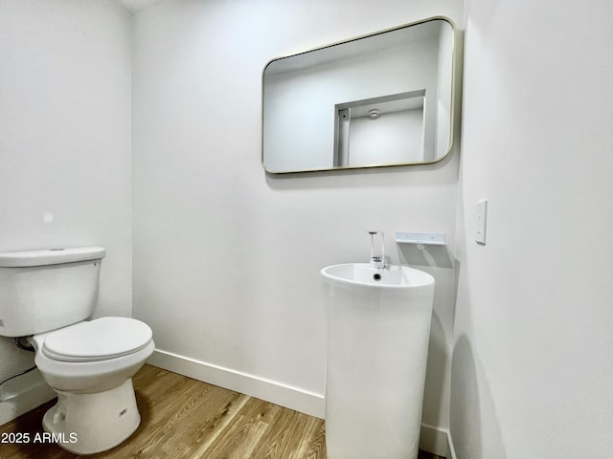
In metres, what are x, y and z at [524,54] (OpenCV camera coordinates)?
(0.46, -0.37, 0.53)

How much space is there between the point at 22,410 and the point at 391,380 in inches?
71.9

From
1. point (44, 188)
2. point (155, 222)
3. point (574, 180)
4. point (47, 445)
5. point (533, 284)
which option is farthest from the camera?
point (155, 222)

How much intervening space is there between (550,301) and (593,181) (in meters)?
0.21

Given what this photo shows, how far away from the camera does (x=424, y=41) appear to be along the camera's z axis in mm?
1076

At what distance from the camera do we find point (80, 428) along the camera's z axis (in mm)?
1080

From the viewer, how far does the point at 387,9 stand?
1.14 meters

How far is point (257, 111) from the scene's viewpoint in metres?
1.42

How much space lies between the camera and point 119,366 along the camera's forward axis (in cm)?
102

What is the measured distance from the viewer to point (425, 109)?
110cm

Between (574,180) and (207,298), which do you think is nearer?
(574,180)

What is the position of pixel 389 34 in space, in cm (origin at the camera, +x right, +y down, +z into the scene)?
(37, -86, 112)

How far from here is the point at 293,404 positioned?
1337 mm

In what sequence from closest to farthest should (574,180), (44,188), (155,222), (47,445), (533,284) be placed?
1. (574,180)
2. (533,284)
3. (47,445)
4. (44,188)
5. (155,222)

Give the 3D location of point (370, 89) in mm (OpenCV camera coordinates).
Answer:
(297, -654, 1179)

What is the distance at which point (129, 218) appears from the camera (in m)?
1.80

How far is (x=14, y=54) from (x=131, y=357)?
1598 millimetres

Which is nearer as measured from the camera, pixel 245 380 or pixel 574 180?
pixel 574 180

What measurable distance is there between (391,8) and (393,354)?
1.43 m

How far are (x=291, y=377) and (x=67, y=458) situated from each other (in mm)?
971

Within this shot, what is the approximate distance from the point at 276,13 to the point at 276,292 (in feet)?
4.92

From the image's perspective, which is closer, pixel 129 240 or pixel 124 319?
pixel 124 319

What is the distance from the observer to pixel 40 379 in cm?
137
